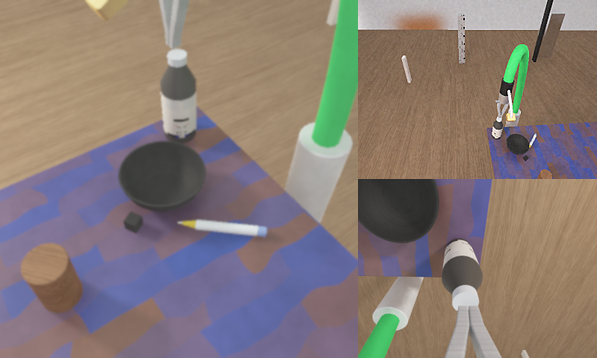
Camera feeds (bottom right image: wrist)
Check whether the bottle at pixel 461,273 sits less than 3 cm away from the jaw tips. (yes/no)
No
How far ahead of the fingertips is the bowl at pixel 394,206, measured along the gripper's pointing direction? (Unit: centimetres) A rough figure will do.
18 cm in the pointing direction.
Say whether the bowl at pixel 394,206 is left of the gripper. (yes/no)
Yes
